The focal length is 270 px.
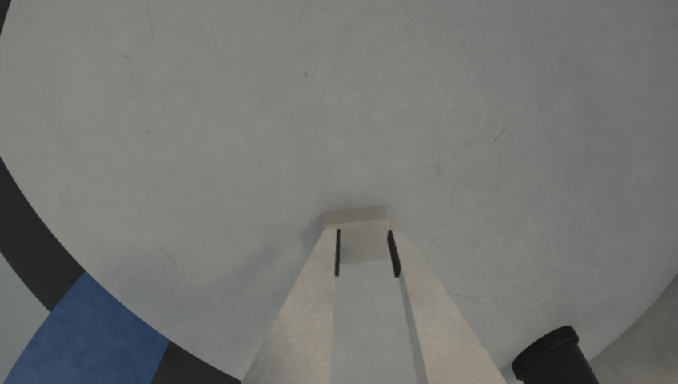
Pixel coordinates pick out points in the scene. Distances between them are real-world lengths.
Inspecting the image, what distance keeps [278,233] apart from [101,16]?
165 mm

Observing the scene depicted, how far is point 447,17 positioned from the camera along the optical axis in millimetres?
94

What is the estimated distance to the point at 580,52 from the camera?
0.304 feet

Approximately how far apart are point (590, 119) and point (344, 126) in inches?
5.89

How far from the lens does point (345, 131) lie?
118 mm

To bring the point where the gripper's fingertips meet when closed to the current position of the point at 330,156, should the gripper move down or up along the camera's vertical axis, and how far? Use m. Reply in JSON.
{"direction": "up", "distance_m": 0.032}

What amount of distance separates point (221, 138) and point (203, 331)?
17.2cm

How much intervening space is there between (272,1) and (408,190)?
10.8cm

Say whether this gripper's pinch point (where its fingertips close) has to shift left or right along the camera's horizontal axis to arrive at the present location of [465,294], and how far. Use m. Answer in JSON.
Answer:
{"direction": "right", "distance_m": 0.078}

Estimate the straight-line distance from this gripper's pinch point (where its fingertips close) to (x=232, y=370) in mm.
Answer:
236

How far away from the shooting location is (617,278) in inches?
6.94

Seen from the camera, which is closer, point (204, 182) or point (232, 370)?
point (204, 182)

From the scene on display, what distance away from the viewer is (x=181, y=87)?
108mm

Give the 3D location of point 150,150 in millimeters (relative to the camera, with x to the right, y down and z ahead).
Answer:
(-102, -22, 121)

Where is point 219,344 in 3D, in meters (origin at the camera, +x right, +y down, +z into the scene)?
(-0.106, 0.135, 0.198)

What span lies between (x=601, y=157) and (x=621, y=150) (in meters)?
0.027

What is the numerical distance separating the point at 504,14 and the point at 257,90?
121mm

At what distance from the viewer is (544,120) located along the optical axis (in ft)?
0.367

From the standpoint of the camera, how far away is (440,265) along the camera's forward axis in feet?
0.500

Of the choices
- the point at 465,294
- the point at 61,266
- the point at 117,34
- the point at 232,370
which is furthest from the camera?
the point at 61,266

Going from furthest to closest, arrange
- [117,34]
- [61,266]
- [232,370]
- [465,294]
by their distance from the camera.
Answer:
[61,266] → [232,370] → [465,294] → [117,34]

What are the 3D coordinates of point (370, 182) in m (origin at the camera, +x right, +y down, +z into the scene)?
(0.015, -0.005, 0.129)

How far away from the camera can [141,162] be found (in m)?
0.124

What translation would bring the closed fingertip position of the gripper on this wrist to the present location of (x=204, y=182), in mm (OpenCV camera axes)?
(-80, -21, 27)

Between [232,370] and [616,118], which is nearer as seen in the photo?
[616,118]

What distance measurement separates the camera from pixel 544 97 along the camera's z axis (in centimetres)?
10.7
